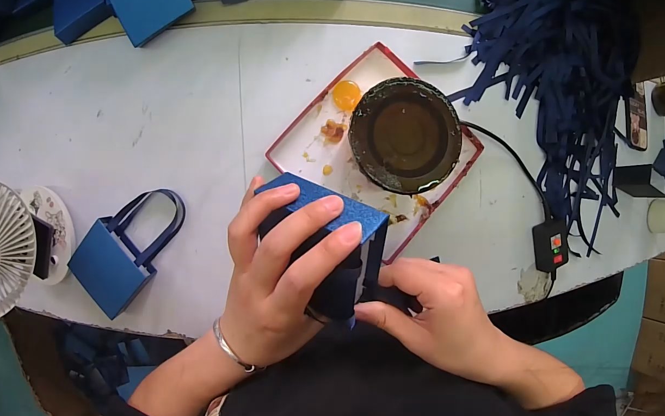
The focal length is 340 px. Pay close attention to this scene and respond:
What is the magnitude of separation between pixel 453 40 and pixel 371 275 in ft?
1.10

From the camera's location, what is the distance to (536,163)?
422 millimetres

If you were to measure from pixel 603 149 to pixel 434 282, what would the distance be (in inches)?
18.29

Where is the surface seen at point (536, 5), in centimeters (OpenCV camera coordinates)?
(29.5, -29.0, 35.5)

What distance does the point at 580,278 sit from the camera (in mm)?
451

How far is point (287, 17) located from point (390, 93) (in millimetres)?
178

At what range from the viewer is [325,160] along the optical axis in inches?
15.12

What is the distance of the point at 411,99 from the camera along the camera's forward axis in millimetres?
317

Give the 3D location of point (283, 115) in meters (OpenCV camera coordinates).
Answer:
(-0.058, -0.106, 0.379)

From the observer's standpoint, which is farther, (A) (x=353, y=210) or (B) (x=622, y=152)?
(B) (x=622, y=152)

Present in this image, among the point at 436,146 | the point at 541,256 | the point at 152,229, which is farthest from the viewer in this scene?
the point at 541,256

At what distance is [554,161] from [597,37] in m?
0.23

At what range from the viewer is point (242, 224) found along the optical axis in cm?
21.0

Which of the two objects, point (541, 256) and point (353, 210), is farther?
point (541, 256)

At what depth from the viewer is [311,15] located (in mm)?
370

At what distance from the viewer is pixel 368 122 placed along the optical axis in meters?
0.31

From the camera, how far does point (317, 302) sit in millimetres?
257

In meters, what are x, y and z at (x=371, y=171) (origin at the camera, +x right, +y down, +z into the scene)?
(0.036, -0.034, 0.315)

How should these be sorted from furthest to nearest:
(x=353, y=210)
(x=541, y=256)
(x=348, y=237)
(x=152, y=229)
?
1. (x=541, y=256)
2. (x=152, y=229)
3. (x=353, y=210)
4. (x=348, y=237)

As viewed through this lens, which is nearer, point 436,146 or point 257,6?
point 436,146

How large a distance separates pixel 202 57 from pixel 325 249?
0.31 metres

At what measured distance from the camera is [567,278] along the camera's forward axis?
0.45 meters

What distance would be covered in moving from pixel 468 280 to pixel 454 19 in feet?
1.19
